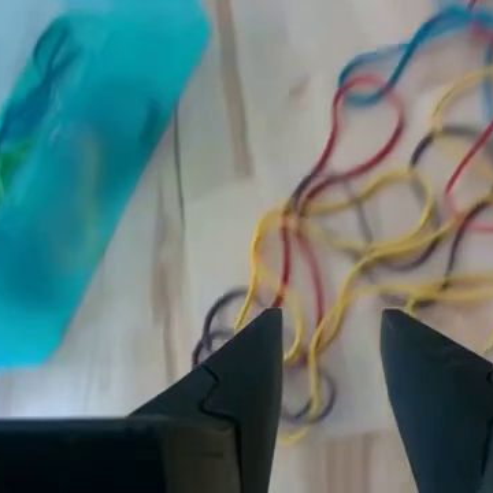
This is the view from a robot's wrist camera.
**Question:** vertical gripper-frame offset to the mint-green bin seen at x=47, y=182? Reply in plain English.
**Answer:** The mint-green bin seen at x=47, y=182 is 1.5 centimetres up.

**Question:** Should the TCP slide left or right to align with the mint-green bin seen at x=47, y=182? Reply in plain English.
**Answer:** Hmm, left.

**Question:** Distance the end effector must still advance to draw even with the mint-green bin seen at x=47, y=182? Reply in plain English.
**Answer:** About 10.8 centimetres, forward only.

